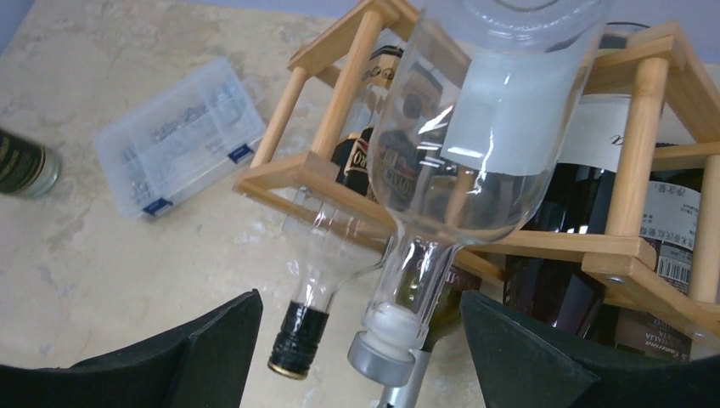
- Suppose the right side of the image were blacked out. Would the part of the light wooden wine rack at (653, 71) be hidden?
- yes
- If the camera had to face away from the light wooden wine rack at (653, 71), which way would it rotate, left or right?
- left
